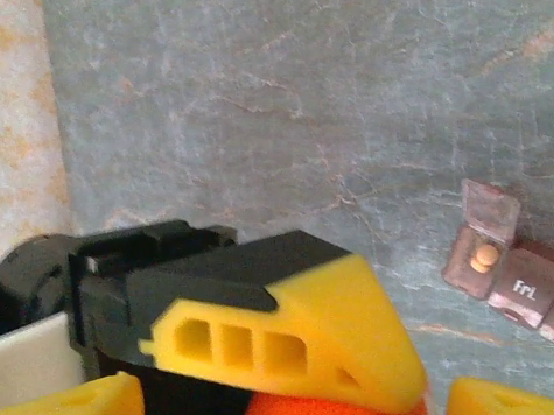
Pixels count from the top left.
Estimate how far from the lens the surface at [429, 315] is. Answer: Approximately 29.4 cm
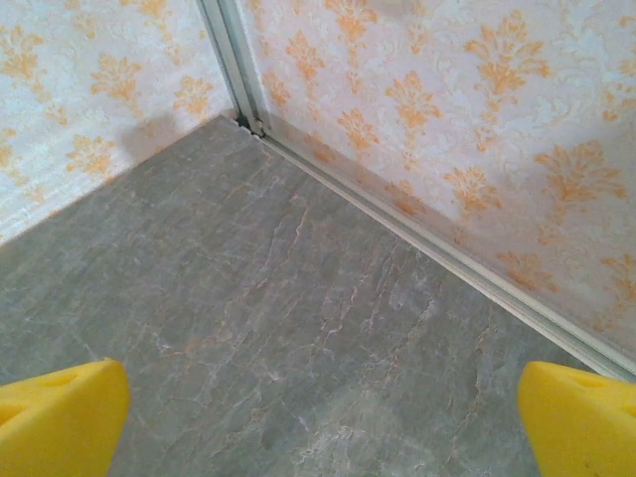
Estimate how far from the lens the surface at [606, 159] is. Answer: Approximately 23.9 cm
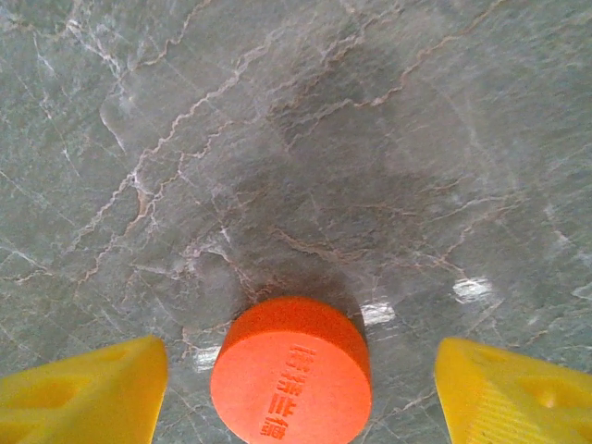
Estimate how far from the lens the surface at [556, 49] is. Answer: Approximately 8.9 cm
